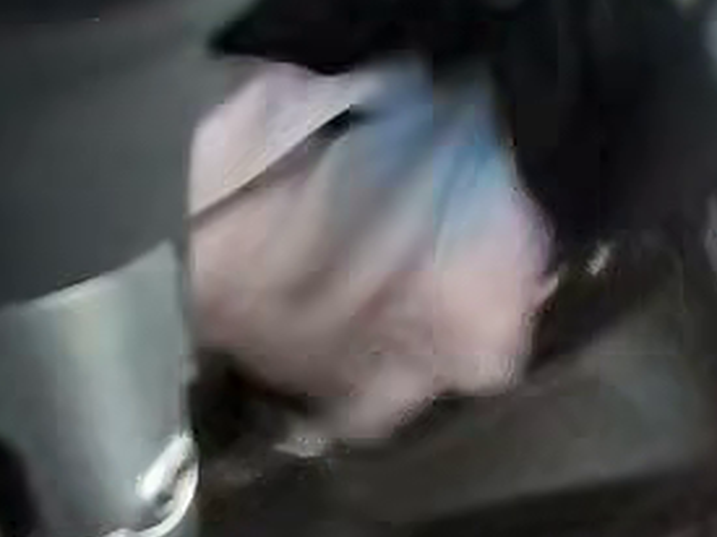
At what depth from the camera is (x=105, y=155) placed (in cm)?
6.5

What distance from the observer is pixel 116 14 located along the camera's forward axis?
5.6 cm

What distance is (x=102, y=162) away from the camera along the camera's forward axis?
6.5 centimetres

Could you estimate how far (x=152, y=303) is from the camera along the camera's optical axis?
7.9 cm

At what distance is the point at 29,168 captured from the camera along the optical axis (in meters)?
0.063

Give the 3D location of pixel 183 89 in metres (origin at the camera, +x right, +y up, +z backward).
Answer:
(-0.014, 0.014, -0.066)

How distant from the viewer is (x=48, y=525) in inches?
3.61

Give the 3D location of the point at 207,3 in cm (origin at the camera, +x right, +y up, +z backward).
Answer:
(-1.1, 2.0, -5.9)

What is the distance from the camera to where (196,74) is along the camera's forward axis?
66mm

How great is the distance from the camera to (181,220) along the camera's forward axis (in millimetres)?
76
